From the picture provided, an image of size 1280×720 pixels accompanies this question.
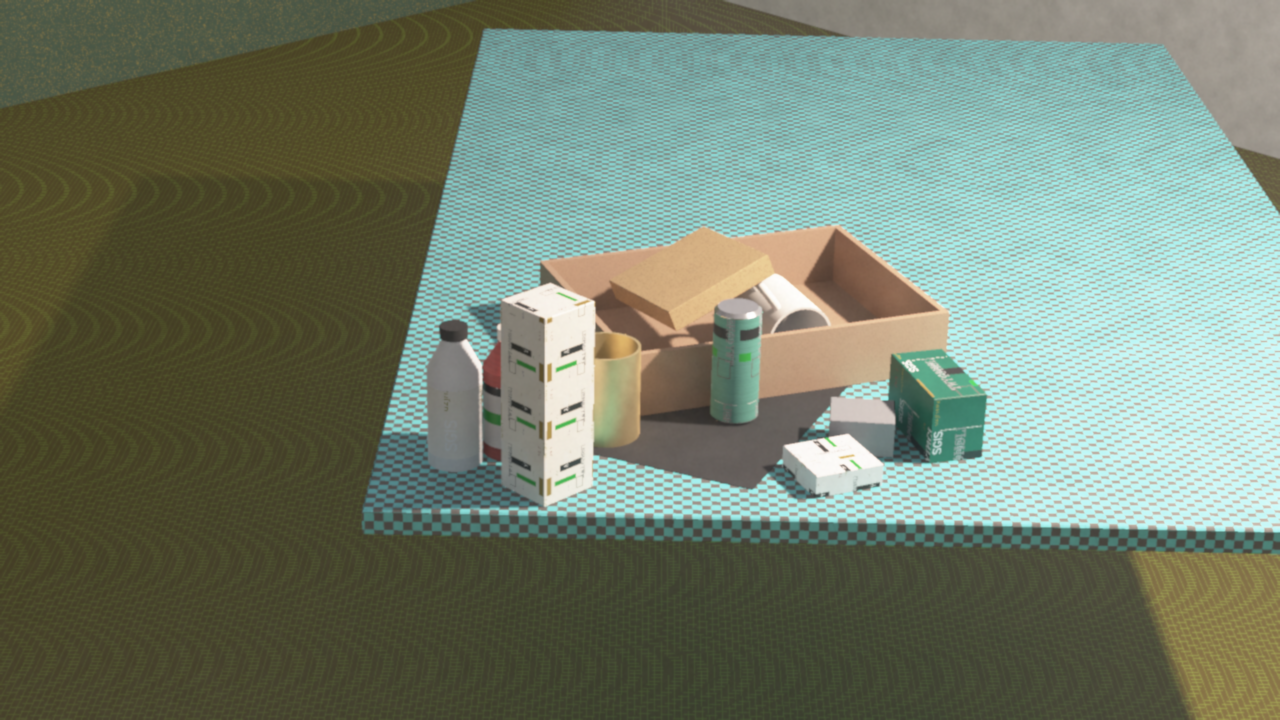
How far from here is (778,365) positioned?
265.5cm

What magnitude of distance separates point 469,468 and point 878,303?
637mm

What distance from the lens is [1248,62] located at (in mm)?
5519

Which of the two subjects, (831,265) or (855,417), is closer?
(855,417)

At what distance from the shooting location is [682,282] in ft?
8.87

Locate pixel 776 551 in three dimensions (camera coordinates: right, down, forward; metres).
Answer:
(0.217, 0.305, 3.718)

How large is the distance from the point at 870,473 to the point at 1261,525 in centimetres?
40.4

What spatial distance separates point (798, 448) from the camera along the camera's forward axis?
248.9 centimetres

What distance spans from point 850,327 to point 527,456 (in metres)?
0.46

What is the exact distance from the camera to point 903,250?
3.10 m

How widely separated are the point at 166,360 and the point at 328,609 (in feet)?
3.25

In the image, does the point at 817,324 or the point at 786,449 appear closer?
the point at 786,449

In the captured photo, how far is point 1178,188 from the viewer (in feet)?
10.97

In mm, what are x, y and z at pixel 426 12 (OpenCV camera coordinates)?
(-597, -971, 6532)

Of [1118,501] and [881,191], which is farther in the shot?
[881,191]

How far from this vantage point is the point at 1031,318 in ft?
9.50

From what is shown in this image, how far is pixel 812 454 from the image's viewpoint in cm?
247.6

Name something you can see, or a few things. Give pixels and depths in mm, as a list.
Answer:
- box [691,277]: 2705 mm
